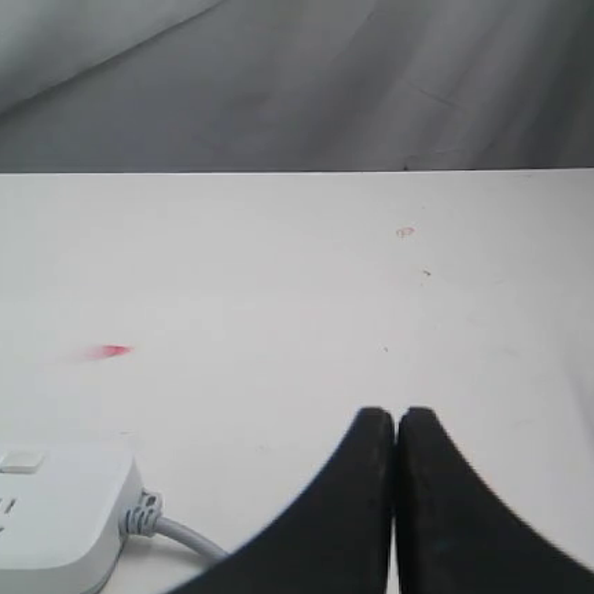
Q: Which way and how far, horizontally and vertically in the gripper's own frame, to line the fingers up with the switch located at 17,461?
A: Left by 170 millimetres, then down by 105 millimetres
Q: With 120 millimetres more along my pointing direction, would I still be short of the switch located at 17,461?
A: Yes
